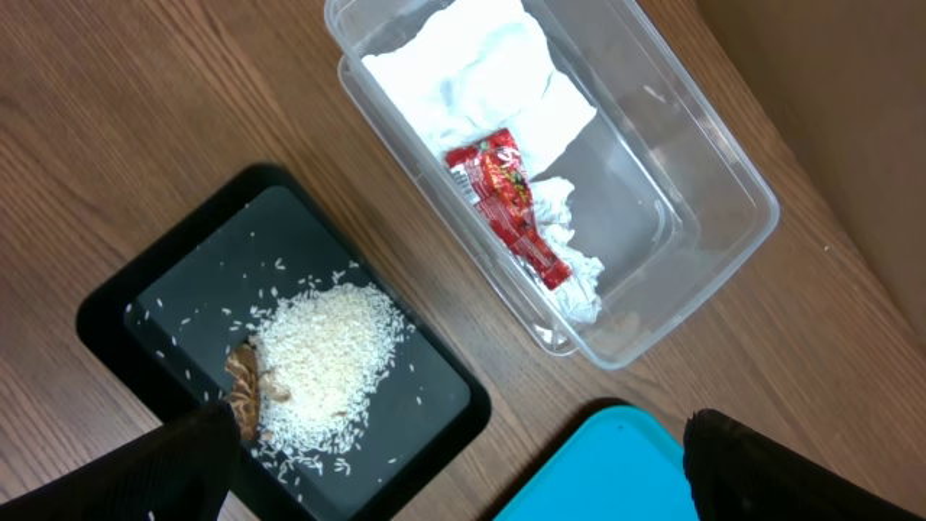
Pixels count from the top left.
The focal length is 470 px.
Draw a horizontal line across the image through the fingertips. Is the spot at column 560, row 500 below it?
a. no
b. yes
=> b
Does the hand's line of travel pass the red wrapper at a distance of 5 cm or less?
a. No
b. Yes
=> b
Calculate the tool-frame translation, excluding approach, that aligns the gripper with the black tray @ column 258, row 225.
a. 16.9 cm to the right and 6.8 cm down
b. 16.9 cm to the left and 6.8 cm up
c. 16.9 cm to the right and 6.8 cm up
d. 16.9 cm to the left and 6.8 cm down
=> d
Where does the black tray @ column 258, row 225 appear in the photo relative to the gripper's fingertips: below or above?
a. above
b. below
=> a
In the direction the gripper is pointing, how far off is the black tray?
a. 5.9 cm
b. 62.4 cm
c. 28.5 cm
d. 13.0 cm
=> c
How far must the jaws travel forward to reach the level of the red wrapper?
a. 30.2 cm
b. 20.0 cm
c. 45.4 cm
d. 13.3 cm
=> a
